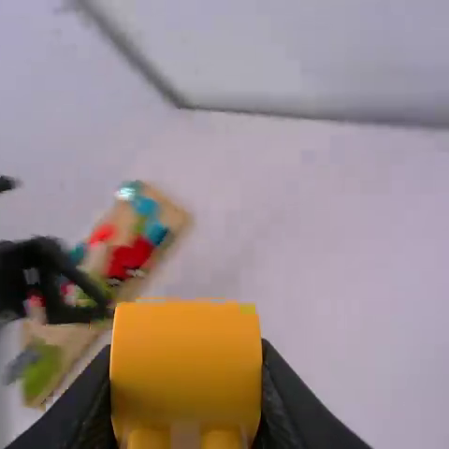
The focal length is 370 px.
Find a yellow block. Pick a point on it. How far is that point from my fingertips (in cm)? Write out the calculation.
Where the fingertips would meet: pixel (184, 363), depth ≈ 9.5 cm
Yellow block: pixel (185, 357), depth ≈ 8.2 cm
Ahead = object depth - fingertip depth = 8.2 - 9.5 = -1.3 cm
Right of the fingertips ≈ 0.0 cm
Down from the fingertips ≈ -0.6 cm
Total distance = √(ahead² + right² + down²) = √((-1.3)² + 0.0² + (-0.6)²) = 1.4 cm
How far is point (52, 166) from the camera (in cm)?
81.9
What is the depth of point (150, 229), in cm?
51.8
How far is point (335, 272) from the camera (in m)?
0.293
